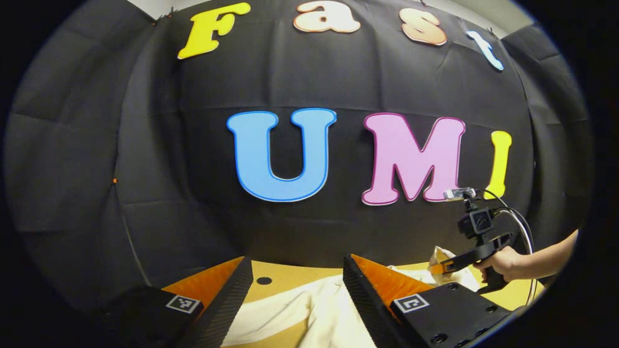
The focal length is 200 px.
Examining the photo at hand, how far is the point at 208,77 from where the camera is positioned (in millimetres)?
552

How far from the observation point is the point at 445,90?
1.671ft

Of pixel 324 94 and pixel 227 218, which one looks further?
pixel 227 218

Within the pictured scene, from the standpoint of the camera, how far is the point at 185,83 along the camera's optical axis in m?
0.55

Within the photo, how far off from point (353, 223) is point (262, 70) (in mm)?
640

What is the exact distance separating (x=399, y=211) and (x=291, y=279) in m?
0.45

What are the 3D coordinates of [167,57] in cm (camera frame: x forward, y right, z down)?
(51.7, -57.9, -54.1)

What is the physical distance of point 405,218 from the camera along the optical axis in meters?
0.59

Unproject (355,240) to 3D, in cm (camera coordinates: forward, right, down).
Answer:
(63.6, 16.0, 25.9)

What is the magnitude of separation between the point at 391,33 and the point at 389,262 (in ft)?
3.21

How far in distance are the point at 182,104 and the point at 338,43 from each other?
608 millimetres

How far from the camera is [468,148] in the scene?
521 millimetres

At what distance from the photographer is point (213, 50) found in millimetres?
533

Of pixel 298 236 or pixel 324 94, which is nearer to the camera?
pixel 324 94

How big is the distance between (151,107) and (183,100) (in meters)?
0.15

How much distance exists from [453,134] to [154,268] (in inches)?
49.68

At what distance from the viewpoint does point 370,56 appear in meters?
0.52

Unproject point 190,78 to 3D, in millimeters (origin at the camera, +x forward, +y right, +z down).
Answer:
(551, -434, -396)

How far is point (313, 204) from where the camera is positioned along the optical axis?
621 millimetres

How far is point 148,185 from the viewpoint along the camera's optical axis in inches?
22.02

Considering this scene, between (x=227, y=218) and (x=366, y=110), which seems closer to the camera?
(x=366, y=110)
